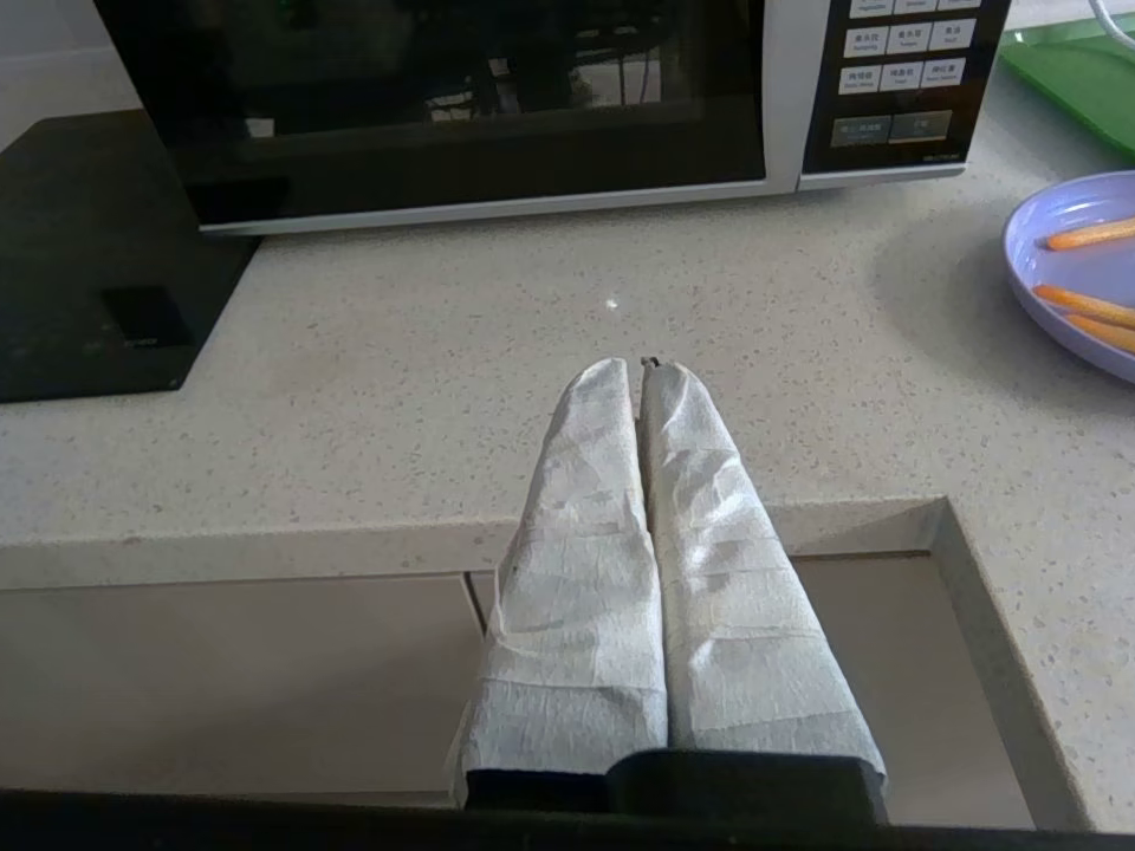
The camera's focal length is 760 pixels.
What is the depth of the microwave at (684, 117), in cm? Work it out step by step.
Actual size ≈ 48.8 cm
Edge pixels: (149, 117), (977, 117)
Size in pixels = 977 - 149 = 828 px
Distance = focal length * actual size / size in pixels = 760 * 48.8 / 828 = 44.8 cm
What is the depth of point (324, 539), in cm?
35.4
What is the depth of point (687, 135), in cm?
45.7
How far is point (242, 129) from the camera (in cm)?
46.3
